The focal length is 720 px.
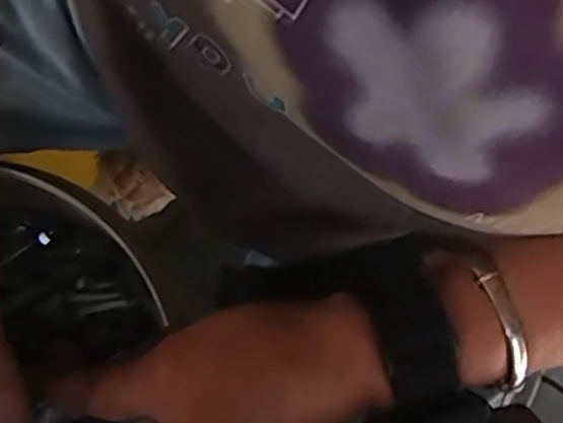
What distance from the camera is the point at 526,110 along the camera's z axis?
19.4 cm

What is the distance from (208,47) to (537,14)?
10.5 cm

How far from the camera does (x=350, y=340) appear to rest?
24.5 centimetres

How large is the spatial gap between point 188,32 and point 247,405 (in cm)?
12.6

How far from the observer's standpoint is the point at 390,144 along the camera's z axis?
0.713 feet

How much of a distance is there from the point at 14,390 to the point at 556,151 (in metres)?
0.187

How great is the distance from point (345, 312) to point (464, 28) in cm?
10.6

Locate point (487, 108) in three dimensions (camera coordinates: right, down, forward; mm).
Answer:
(53, -27, 194)

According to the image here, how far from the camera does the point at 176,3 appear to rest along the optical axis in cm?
23.3

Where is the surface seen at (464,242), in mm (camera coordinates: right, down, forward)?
(66, 12, 270)

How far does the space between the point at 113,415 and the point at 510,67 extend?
0.577ft

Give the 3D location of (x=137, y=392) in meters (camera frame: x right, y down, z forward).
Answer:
(-0.051, 0.063, 0.248)

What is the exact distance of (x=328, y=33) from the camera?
0.685ft

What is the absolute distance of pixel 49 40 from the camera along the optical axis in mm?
383

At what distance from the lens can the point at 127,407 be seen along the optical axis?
251 mm

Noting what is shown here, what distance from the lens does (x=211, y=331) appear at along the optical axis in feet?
0.814

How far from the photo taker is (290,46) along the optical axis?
0.710 feet
